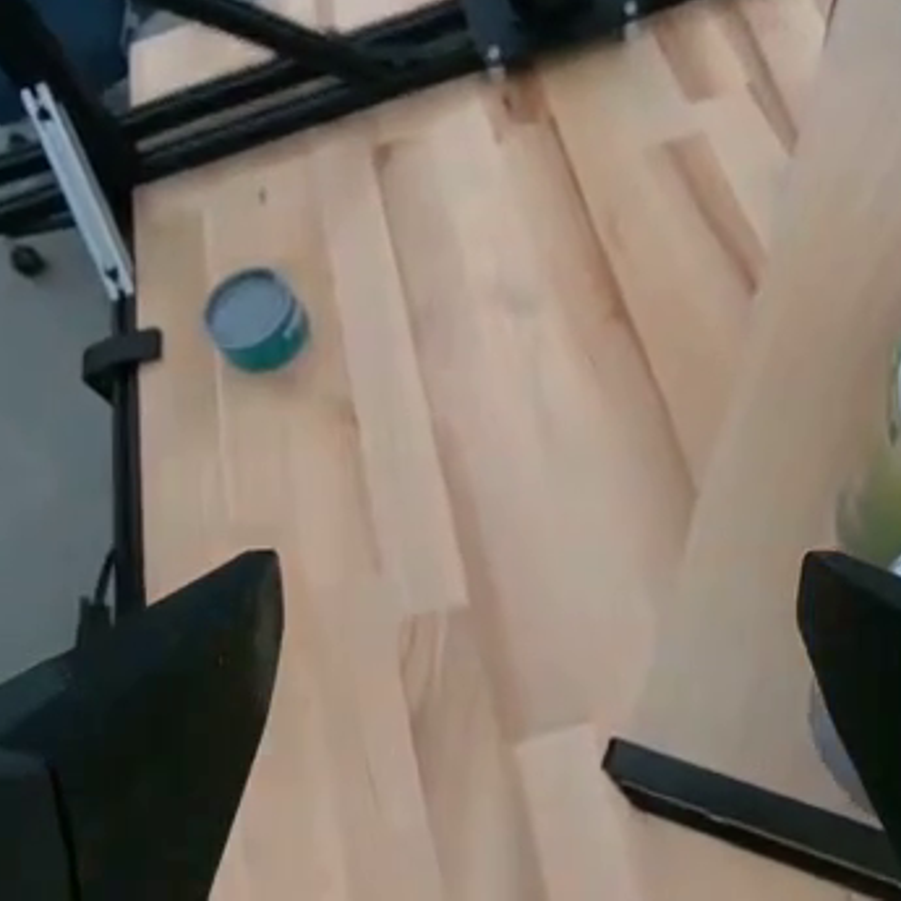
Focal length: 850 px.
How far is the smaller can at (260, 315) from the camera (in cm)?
56.7
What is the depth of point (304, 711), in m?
0.465
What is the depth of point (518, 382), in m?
0.531
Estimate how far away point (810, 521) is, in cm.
30.9
